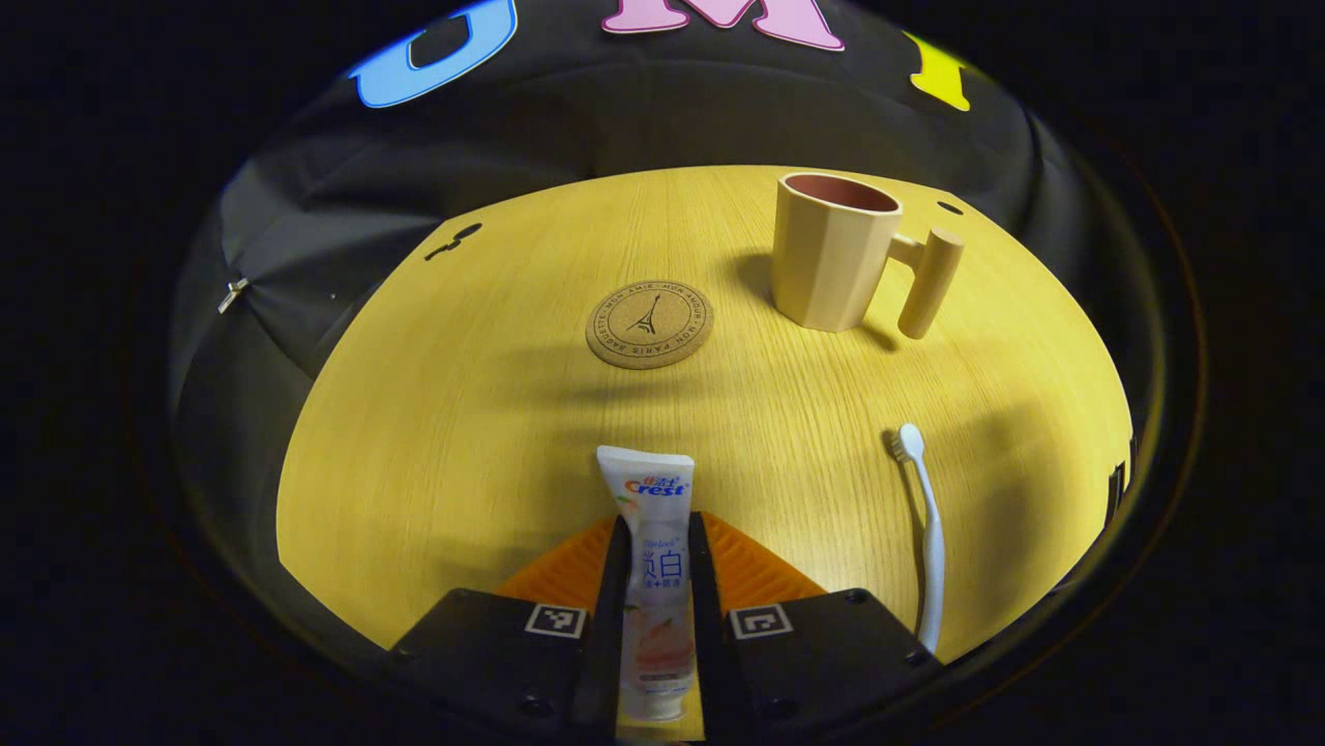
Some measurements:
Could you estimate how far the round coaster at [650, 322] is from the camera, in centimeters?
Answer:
23.3 cm
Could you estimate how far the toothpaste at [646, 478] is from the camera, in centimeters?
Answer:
13.3 cm
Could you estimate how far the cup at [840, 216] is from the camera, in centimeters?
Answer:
13.2 cm
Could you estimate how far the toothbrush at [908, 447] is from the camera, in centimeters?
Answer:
14.2 cm
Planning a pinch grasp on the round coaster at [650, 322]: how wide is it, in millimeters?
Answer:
91 mm
